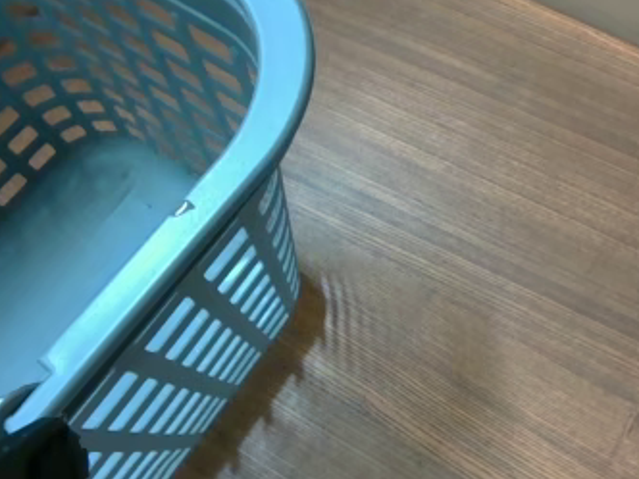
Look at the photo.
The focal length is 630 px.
Q: How far does the basket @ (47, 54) sit to either side of the jaws in inches? Round it.
A: left by 9 in
Q: How far forward must the end effector still travel before its fingertips draw even with the basket in inches? Round it.
A: 14 in
